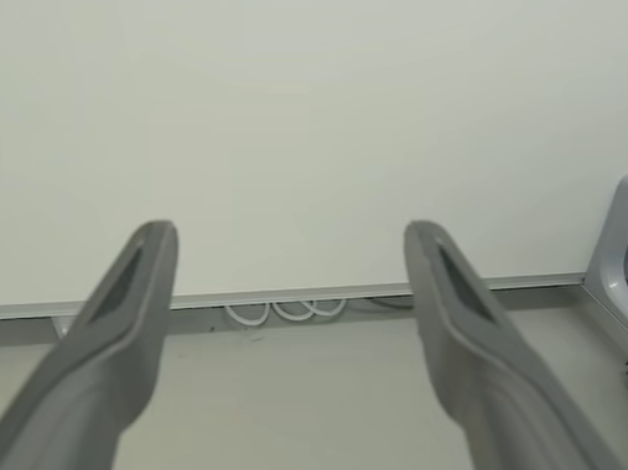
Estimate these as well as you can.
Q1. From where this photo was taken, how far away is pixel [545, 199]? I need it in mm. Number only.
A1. 795

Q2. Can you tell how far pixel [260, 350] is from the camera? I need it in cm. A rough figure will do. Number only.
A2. 81

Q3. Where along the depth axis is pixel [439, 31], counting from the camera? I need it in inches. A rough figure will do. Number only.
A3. 25

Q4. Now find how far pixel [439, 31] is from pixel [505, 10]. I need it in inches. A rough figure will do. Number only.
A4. 3

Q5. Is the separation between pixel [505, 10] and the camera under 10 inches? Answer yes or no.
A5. No.

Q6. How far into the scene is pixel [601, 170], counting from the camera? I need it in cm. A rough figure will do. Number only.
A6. 79

